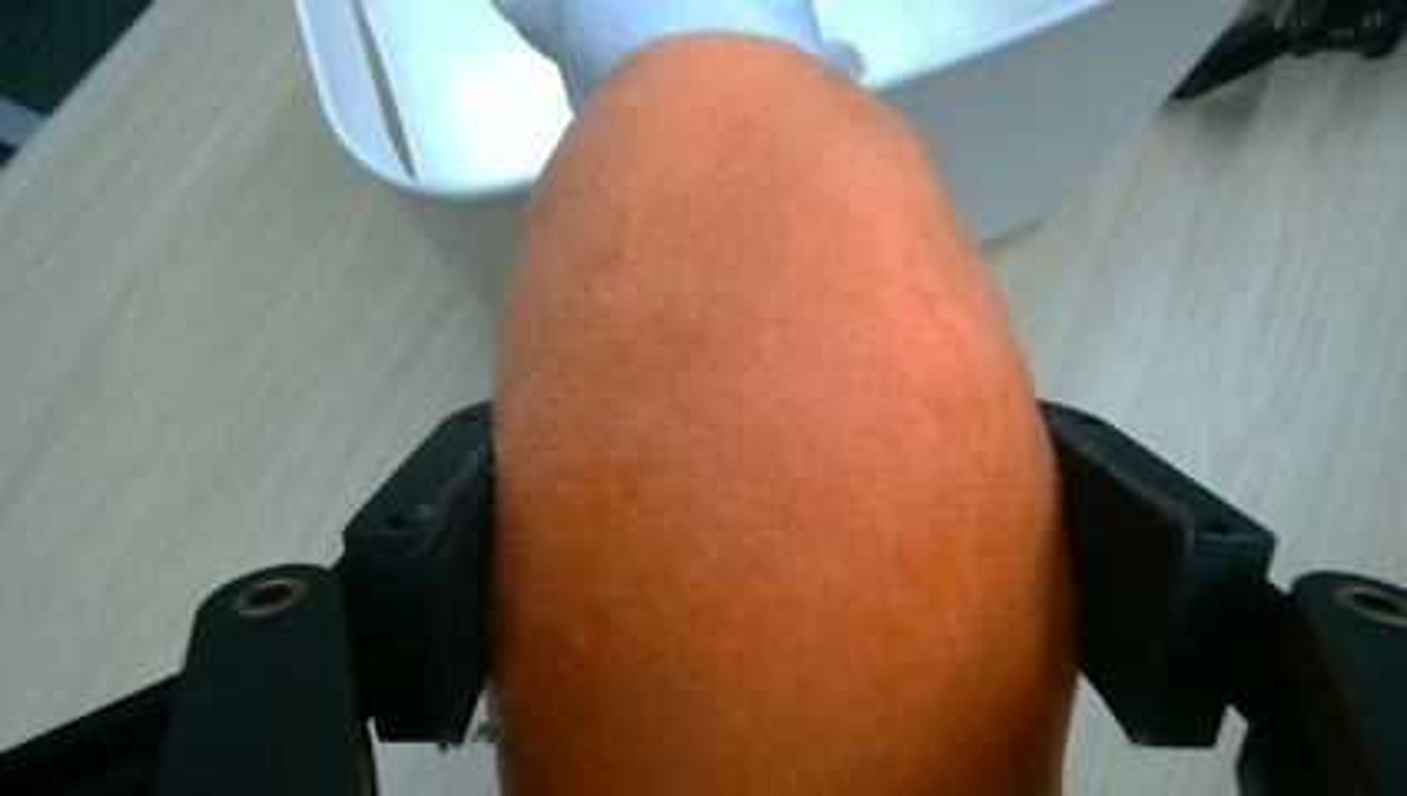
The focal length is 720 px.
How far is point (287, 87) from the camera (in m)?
0.34
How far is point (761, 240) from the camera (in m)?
0.08
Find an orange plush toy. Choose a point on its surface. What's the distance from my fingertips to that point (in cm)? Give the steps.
Where the fingertips would meet: at (765, 446), depth: about 11.4 cm
Orange plush toy: at (784, 628), depth: about 6.5 cm
Forward = object depth - fingertip depth = 6.5 - 11.4 = -4.9 cm
Right of the fingertips: about -0.2 cm
Down from the fingertips: about 1.3 cm
Total distance = sqrt(forward^2 + right^2 + down^2) = sqrt((-4.9)^2 + (-0.2)^2 + 1.3^2) = 5.1 cm
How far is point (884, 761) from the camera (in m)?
0.07
